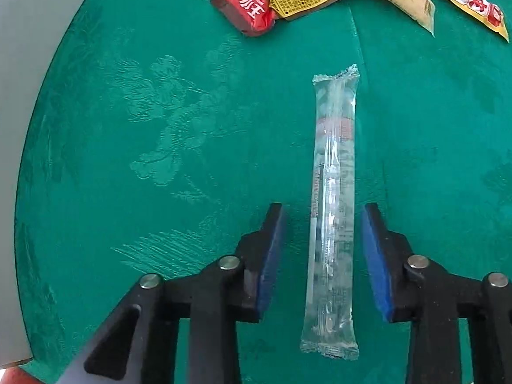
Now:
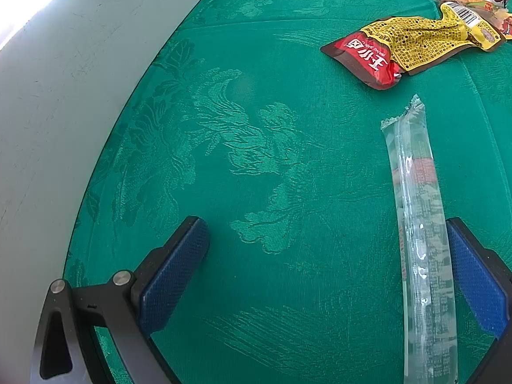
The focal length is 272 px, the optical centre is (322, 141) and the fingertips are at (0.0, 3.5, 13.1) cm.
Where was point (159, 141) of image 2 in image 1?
[74, 103]
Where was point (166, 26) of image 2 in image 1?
out of view
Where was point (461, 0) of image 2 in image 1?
out of view
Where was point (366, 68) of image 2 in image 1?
[245, 16]
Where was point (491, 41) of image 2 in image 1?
out of view
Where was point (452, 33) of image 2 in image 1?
out of view
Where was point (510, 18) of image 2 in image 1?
out of view
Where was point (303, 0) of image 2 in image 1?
out of view
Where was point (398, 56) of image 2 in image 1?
[279, 3]
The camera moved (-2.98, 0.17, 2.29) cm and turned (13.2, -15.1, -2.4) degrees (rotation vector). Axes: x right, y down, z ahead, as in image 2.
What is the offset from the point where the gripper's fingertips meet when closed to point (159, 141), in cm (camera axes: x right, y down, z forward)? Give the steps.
Match in image 1: (74, 103)
Lens distortion: too large to triangulate
Depth ≈ 14.1 cm
Right of the camera ≈ -9.7 cm
Down from the camera ≈ 0.0 cm
Offset = (right, down, depth) - fingertips = (-9.7, 0.0, 14.1) - (0.0, 3.5, 13.1) = (-9.7, -3.5, 1.0) cm
If I closed now, would that point be between the fingertips? no
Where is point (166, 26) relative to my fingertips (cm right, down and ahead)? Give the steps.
Match in image 1: out of view, so can't triangulate
Depth ≈ 19.9 cm
Right of the camera ≈ -14.0 cm
Down from the camera ≈ -10.4 cm
Offset = (right, down, depth) - fingertips = (-14.0, -10.4, 19.9) - (0.0, 3.5, 13.1) = (-14.0, -13.9, 6.8) cm
If I closed now, would that point be between the fingertips? no
